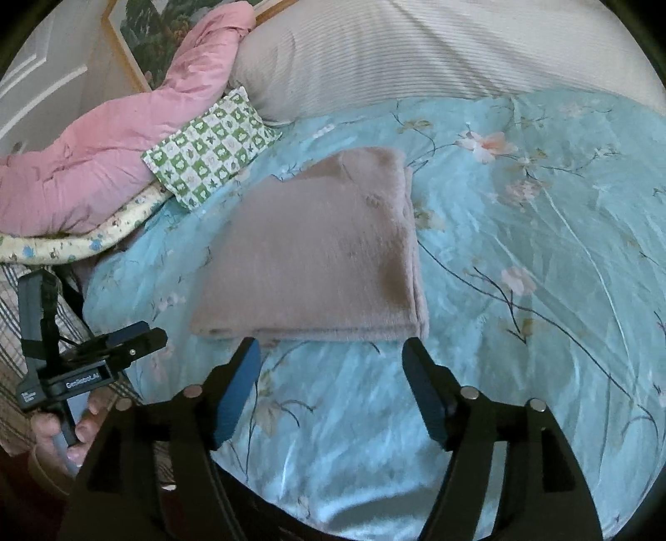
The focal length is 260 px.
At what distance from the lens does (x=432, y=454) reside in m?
0.12

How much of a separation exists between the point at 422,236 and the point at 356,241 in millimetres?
78

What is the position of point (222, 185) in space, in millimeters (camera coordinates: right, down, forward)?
(-262, -224, 550)

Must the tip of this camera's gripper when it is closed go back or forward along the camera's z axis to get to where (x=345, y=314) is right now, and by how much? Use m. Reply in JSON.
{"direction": "forward", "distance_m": 0.043}

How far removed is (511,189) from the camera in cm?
23.0

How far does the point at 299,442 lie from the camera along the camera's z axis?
0.509ft

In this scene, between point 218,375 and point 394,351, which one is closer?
point 218,375

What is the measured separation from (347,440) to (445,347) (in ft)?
0.30

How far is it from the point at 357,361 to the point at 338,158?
250 mm

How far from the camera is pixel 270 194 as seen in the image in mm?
302

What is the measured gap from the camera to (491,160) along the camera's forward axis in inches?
11.07

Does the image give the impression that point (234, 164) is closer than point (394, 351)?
No

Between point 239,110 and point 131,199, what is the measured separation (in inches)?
13.84

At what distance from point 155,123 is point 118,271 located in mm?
349

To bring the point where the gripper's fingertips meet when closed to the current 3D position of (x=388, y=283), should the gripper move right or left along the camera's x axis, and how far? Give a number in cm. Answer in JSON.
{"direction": "right", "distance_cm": 3.8}

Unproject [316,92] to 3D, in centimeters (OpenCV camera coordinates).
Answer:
(-3.7, -46.5, 51.7)

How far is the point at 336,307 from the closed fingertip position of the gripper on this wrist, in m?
0.05

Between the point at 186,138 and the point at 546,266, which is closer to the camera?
the point at 546,266

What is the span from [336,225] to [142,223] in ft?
1.84

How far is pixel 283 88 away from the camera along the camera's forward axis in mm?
524

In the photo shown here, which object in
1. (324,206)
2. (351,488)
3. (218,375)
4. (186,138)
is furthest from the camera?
(186,138)

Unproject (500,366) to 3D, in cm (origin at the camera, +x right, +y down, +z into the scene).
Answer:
(10.8, 5.7, 13.1)

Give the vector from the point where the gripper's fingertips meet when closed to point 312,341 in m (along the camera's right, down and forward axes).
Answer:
(-0.016, 0.014, 0.072)

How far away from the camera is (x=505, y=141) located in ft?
0.95

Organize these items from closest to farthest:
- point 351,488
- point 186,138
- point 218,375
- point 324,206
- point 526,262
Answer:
point 218,375 < point 351,488 < point 526,262 < point 324,206 < point 186,138

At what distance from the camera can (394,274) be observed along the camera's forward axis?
0.17 metres

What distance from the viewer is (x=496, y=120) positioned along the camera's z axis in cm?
32.9
